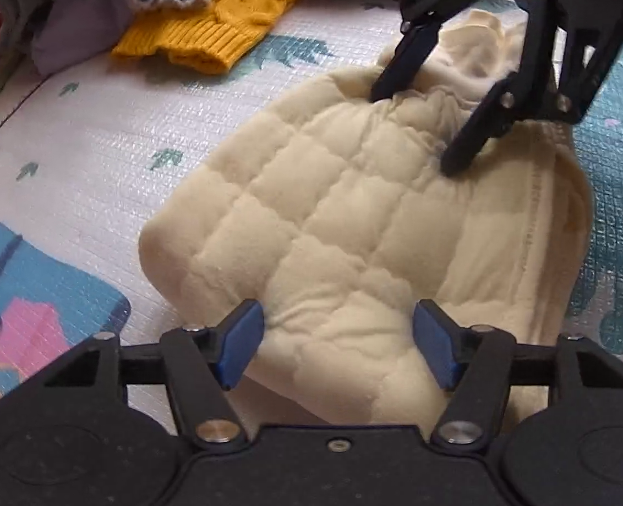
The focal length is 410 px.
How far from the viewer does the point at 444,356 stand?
105mm

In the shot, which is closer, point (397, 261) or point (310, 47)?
point (397, 261)

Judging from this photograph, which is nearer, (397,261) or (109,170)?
(397,261)

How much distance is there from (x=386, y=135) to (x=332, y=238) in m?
0.065

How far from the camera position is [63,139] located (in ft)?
0.982

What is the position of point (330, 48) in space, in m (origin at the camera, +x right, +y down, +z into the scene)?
(0.014, -0.174, 0.318)

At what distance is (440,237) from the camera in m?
0.166

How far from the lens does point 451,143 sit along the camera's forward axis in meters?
0.182

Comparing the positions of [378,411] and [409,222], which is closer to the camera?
[378,411]

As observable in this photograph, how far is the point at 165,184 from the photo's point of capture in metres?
0.253

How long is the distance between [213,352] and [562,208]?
5.91 inches

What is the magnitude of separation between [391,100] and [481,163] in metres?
0.066

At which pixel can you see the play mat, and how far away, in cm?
(63, 170), 27.7 cm

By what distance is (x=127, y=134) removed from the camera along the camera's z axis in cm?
28.8

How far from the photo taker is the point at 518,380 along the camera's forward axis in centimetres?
9.5

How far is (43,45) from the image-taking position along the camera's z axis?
349 millimetres

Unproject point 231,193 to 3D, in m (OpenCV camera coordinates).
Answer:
(-0.034, -0.025, 0.173)

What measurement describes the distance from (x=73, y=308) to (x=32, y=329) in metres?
0.035
